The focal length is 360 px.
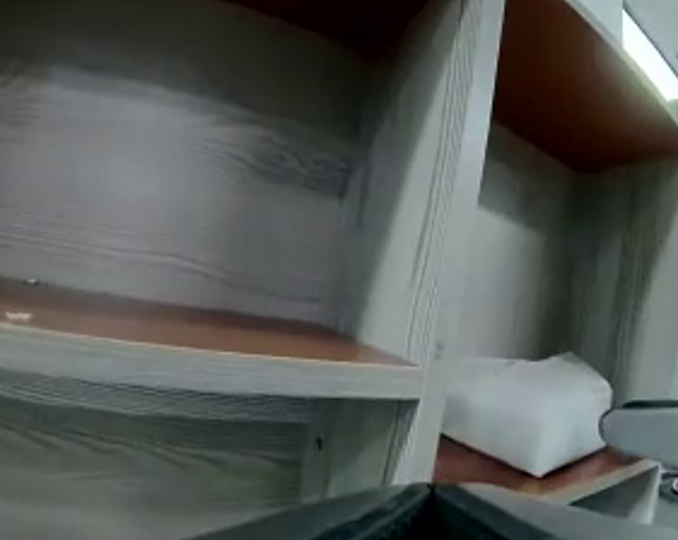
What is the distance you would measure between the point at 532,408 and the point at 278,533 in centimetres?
15.9

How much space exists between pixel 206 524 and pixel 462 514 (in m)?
0.21

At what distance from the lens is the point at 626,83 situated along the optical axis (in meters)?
0.19

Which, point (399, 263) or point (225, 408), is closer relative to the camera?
point (399, 263)

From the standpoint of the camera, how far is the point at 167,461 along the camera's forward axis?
21.0 centimetres

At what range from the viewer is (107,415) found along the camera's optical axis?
200 mm

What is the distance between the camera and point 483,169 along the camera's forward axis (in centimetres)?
29.1

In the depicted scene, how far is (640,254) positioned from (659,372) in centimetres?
10.9

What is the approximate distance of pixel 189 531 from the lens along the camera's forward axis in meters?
0.21

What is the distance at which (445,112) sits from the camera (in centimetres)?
14.2

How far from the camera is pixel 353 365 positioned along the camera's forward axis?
112 mm

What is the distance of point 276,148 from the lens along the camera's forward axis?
235 millimetres

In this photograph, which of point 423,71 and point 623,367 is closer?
point 423,71

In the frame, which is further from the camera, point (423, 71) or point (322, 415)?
point (322, 415)

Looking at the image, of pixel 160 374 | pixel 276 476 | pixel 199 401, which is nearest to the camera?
pixel 160 374

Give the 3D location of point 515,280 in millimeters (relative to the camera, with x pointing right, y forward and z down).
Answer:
(157, 301, 8)

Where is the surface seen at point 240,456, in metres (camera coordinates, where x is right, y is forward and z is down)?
(-0.069, 0.224, 0.120)

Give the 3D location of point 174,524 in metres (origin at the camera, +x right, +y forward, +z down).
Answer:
(-0.117, 0.207, 0.163)

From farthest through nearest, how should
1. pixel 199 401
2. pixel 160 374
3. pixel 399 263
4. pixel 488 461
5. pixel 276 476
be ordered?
pixel 276 476 > pixel 199 401 > pixel 488 461 > pixel 399 263 > pixel 160 374

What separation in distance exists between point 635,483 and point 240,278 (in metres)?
0.35

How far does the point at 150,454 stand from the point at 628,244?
413mm

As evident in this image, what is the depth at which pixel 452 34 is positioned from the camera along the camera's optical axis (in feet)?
0.50

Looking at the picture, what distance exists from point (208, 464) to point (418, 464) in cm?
16.1
